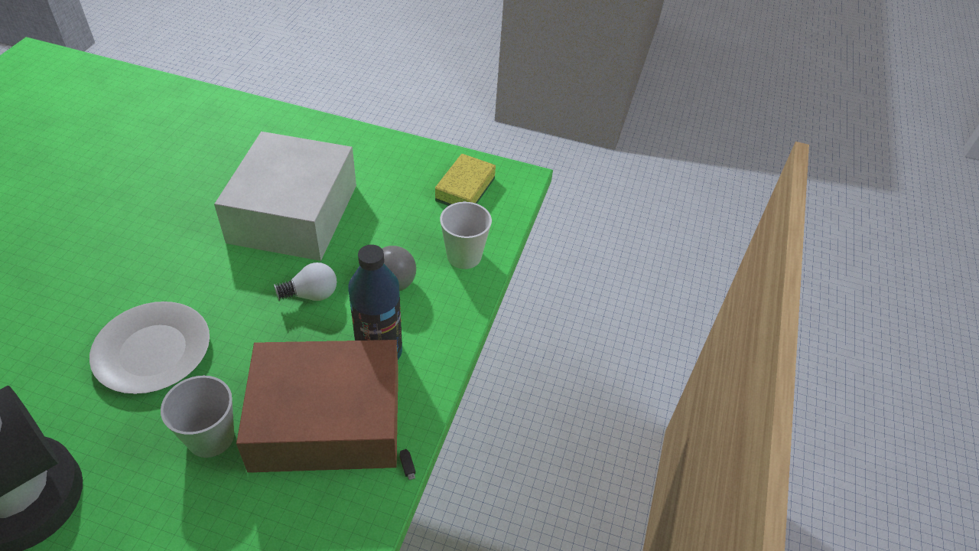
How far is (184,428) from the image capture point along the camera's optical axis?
911mm

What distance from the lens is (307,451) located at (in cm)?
86.9

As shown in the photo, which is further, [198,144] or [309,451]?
[198,144]

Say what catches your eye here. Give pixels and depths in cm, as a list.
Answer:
- sponge (465, 180): 122.0 cm
- cup (199, 413): 92.7 cm

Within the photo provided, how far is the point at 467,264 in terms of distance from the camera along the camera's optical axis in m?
1.124

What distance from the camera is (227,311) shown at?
1.056m

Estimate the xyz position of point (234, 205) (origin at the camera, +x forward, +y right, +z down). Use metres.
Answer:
(1.080, -0.364, -0.100)

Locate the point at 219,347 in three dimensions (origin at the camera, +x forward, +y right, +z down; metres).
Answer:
(1.015, -0.363, 0.097)

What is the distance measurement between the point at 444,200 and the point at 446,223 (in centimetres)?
11.0

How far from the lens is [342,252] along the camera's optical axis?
114.2 centimetres

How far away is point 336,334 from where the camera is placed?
3.411 ft

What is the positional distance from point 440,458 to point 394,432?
2.778 feet

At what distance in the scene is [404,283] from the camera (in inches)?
41.83

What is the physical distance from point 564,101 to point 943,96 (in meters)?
1.475

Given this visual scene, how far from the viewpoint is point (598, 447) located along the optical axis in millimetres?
1723

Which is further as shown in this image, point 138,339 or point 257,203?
point 257,203

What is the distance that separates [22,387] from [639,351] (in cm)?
136.1

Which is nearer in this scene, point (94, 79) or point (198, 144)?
point (198, 144)
